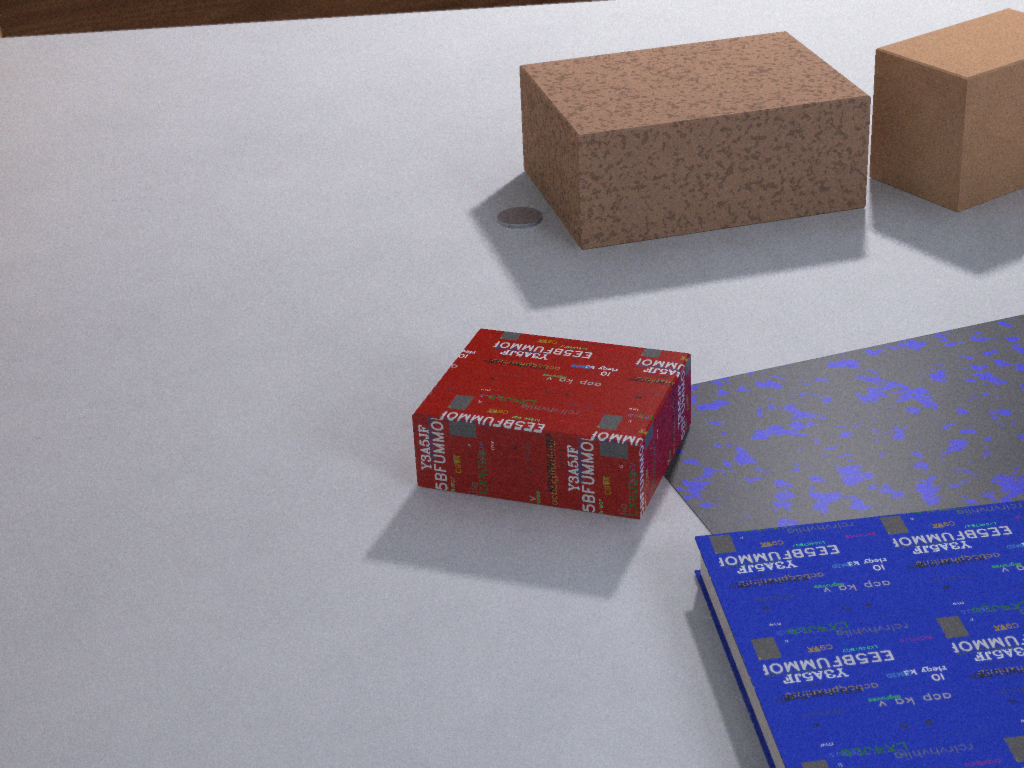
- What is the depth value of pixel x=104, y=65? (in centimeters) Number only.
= 110
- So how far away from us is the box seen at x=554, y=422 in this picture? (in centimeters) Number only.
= 64
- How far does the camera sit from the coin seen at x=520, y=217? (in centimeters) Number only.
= 87
